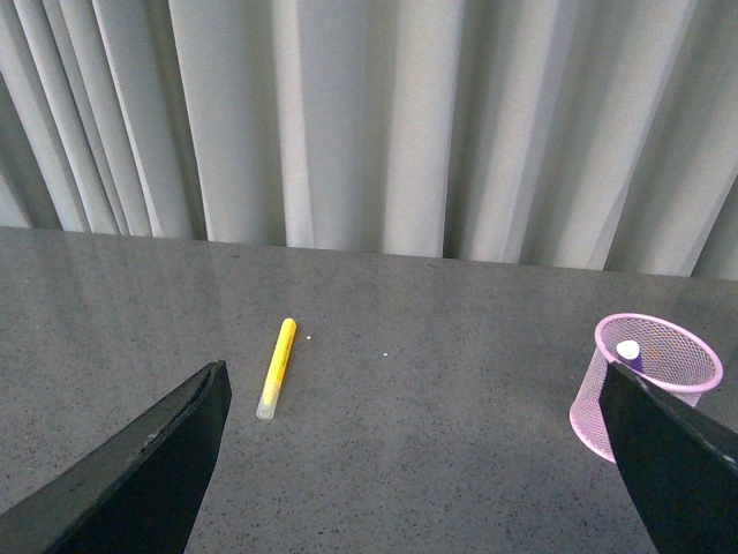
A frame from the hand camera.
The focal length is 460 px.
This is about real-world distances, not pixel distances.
The direct distance between the spot at (144, 420) and the spot at (60, 285) works out to 616 mm.
Relative to the camera, the spot at (667, 290) sits at a depth of 632 mm.
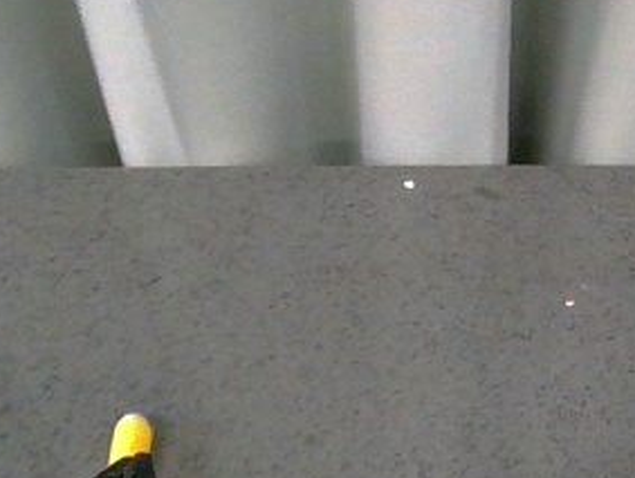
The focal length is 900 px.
The direct distance between the spot at (79, 135) and the spot at (555, 86) works out to 294 mm.
Relative to the camera, the spot at (117, 259) sits at a depth of 495 mm.
